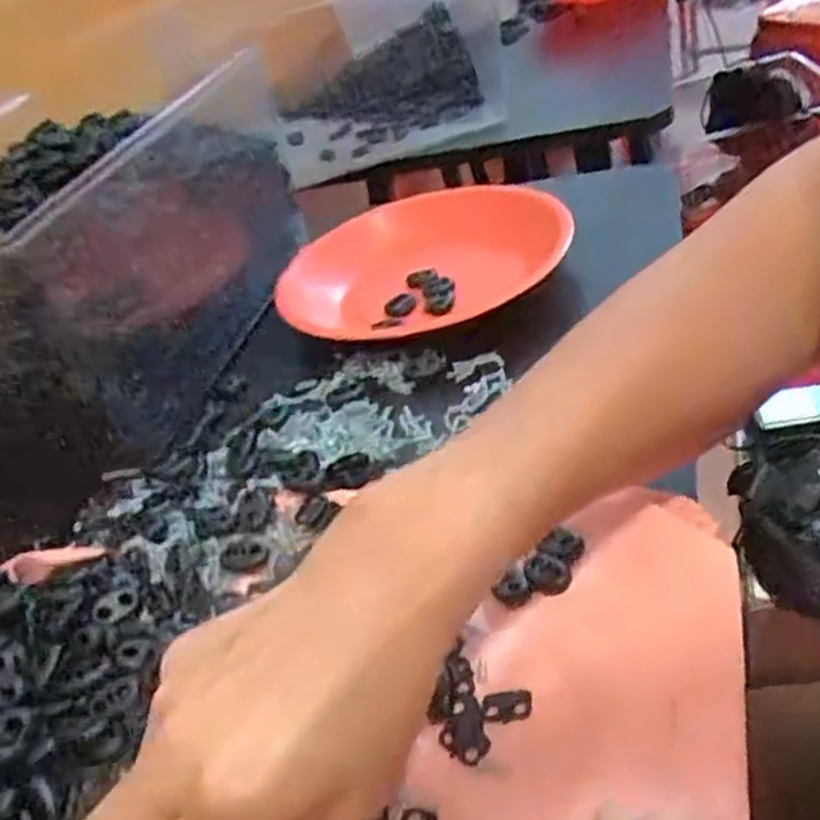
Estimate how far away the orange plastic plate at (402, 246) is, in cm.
55.5
